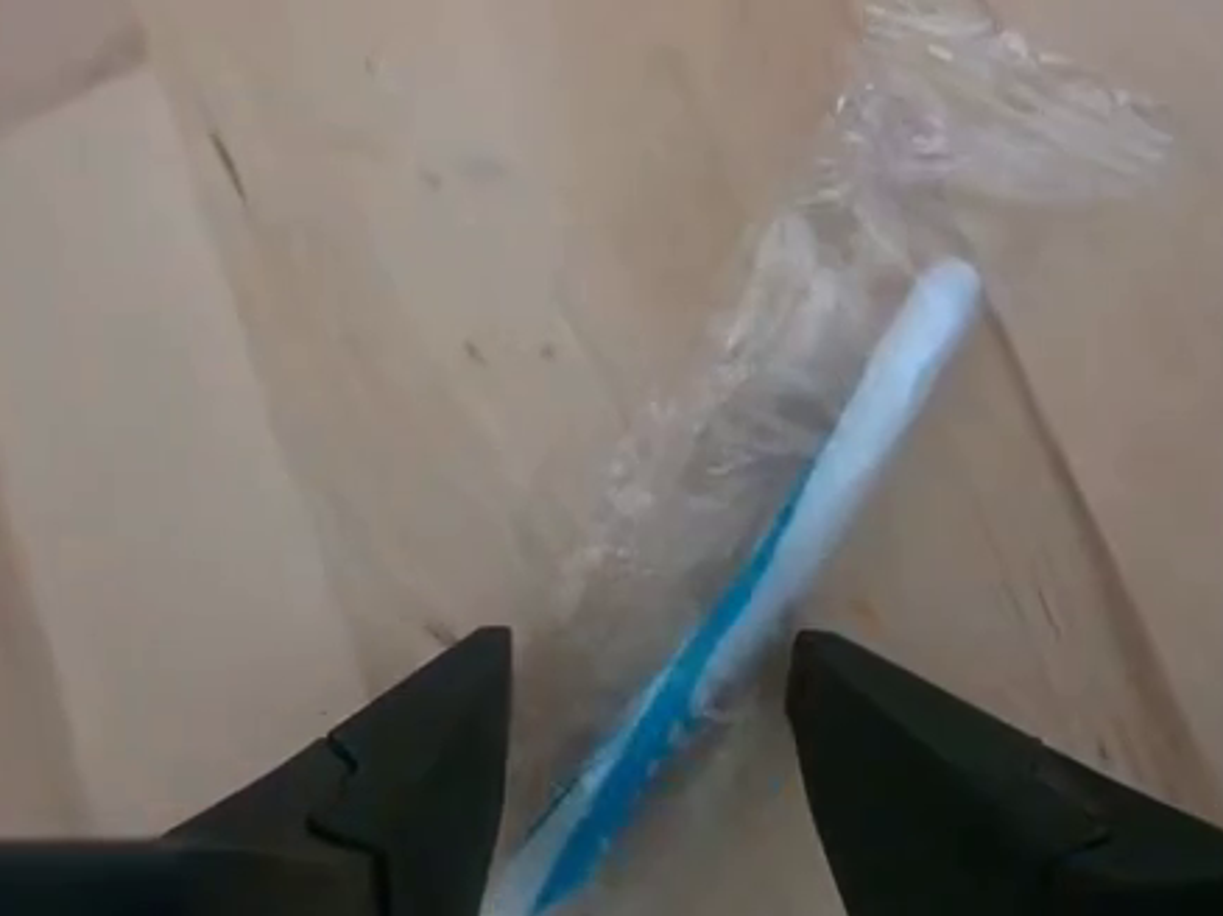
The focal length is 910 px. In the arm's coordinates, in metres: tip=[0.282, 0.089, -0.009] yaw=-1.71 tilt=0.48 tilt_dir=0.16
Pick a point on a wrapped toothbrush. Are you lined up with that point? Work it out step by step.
Wrapped toothbrush: at (777, 573)
Spot straight below the gripper: (677, 661)
Error right in the picture ≈ 0.012 m
Error up in the picture ≈ 0.011 m
Picture right, in the arm's axes = (cos(yaw), sin(yaw)) = (cos(-1.71), sin(-1.71)) = (-0.139, -0.990)
Picture up, in the arm's axes = (-sin(yaw), cos(yaw)) = (0.990, -0.139)
Move = error right × picture right + error up × picture up = 0.012 × (-0.139, -0.990) + 0.011 × (0.990, -0.139) = (0.009, -0.013) m
New position = tip + move = (0.282, 0.089) + (0.009, -0.013) = (0.291, 0.076) m
Length of the move = √(0.009² + (-0.013)²) = 0.016 m
Lined up (within 0.02 m)? 0.016 < 0.02, so yes
